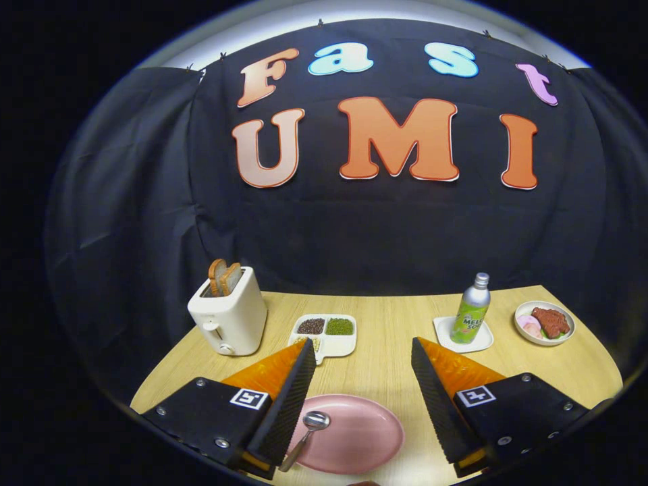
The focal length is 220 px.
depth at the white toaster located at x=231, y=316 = 404 mm
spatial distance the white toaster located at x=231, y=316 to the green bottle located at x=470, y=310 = 483 mm
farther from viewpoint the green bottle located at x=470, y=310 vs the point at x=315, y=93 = the point at x=315, y=93
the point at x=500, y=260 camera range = 573 mm
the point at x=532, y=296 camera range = 442 mm
